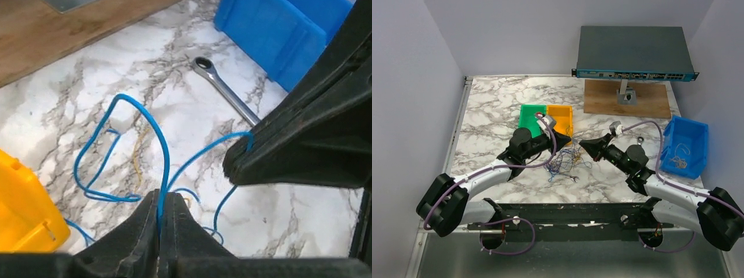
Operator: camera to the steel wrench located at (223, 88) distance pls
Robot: Somewhere near 20 inches.
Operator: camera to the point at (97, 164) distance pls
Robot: 14 inches, roughly.
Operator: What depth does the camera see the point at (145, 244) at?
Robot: Somewhere near 3 inches.
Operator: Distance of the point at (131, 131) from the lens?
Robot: Estimated at 16 inches.
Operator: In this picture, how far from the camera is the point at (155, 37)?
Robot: Its depth is about 21 inches.
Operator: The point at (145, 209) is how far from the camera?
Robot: About 5 inches from the camera.
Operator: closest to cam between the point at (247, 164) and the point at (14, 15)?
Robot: Should be the point at (247, 164).
